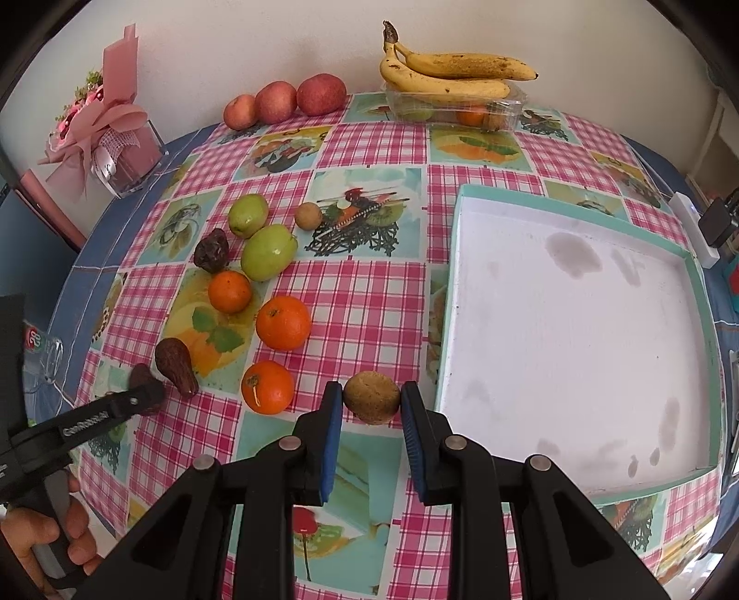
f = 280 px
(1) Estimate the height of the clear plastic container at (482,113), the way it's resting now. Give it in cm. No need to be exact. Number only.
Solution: 5
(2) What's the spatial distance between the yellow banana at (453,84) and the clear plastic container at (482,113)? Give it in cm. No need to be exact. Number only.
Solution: 5
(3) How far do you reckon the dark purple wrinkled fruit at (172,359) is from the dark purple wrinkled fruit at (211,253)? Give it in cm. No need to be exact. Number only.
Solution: 10
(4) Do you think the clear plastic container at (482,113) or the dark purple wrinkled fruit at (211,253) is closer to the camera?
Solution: dark purple wrinkled fruit
